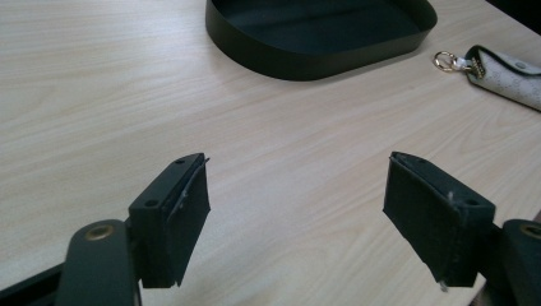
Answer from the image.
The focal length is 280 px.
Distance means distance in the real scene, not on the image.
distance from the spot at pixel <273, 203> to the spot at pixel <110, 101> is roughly 13.1 centimetres
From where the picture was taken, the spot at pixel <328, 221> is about 17.6 centimetres away.
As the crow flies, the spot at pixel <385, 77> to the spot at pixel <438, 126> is 7.1 centimetres.
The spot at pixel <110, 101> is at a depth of 18.9 centimetres.
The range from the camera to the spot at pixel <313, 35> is 29.7 centimetres.
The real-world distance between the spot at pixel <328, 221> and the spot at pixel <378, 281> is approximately 4.4 centimetres.
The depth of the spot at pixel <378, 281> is 16.2 centimetres.
